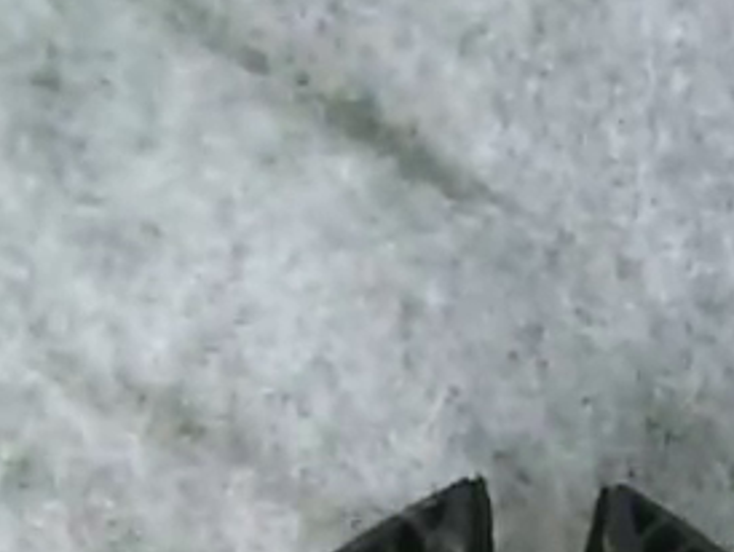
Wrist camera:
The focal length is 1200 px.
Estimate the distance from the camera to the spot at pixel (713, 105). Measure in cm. 12.5 centimetres
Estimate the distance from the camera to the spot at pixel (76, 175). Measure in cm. 13.4 centimetres
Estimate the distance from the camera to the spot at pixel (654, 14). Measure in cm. 12.5 centimetres
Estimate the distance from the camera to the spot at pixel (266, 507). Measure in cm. 13.4 centimetres
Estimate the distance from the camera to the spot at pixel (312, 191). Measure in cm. 13.1 centimetres
